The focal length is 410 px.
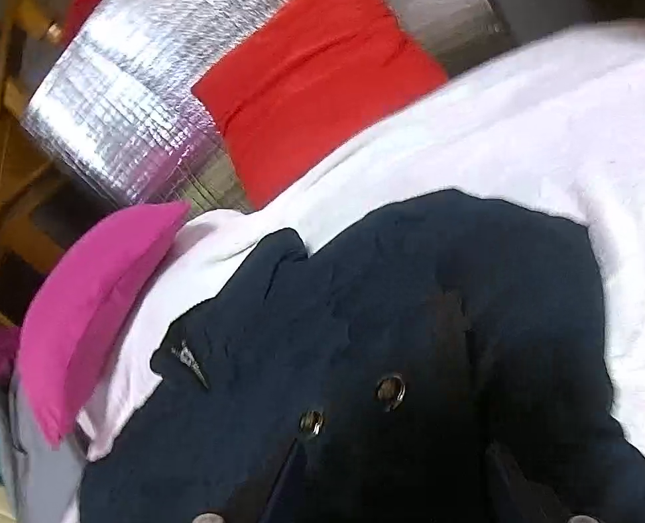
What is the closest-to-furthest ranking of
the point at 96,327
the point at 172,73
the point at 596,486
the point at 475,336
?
the point at 596,486, the point at 475,336, the point at 96,327, the point at 172,73

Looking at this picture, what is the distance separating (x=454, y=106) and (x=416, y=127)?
5.2 centimetres

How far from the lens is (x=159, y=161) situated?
919mm

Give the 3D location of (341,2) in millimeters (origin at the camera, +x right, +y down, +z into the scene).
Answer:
(13, -482, 644)

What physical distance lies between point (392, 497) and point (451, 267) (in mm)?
106

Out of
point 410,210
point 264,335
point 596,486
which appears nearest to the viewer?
point 596,486

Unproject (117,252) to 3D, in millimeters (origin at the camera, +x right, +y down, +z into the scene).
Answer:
(-289, -24, 525)

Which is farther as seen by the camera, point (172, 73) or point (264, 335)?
point (172, 73)

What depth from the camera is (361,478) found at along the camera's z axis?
130mm

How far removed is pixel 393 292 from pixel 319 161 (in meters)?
0.45

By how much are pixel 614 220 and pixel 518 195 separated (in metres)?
0.08

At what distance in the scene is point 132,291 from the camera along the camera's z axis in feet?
1.78

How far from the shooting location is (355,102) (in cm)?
60.9

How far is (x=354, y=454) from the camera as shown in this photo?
13.8 cm

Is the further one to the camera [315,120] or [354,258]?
[315,120]

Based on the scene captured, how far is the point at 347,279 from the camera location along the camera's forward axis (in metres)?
0.24

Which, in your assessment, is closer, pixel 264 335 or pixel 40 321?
pixel 264 335

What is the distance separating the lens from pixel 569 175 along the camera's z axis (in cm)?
22.8

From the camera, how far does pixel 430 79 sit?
1.939ft

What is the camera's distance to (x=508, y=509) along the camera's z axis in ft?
0.25

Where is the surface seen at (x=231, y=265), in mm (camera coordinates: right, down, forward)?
(-125, 2, 555)

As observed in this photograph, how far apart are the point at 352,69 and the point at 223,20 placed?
13.50 inches

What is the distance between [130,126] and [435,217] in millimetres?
885
